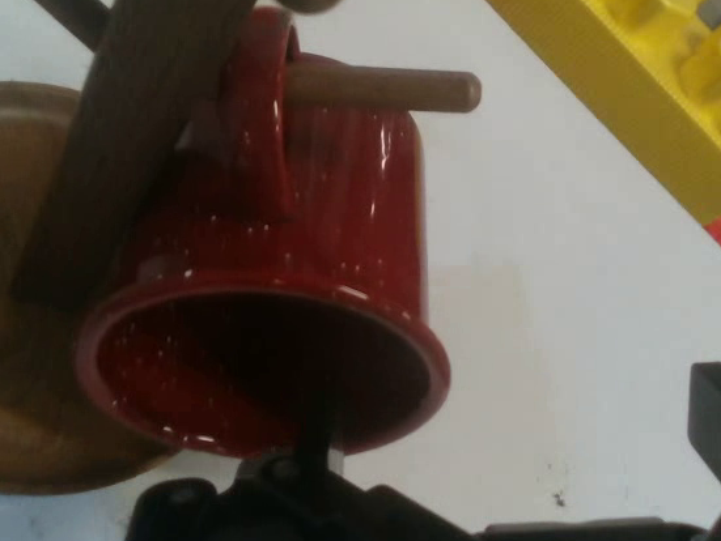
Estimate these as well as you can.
Q: How much farther from the viewer is the spot at pixel (657, 192) than the spot at pixel (338, 68)? Answer in meters.
A: 0.309 metres.
Q: how far behind the spot at pixel (32, 531), depth-wise, is the spot at pixel (665, 275)? Answer in meters.
A: 0.204 metres.
Q: depth from camera for the spot at pixel (5, 179)
Answer in meters.
A: 0.284 metres.
Q: Could you estimate how far the spot at pixel (237, 148) is from the camera? Answer in meters.
A: 0.179 metres.
Q: How far off is the spot at pixel (0, 319) from whoever took this picture? Answer in meters.
A: 0.264 metres.
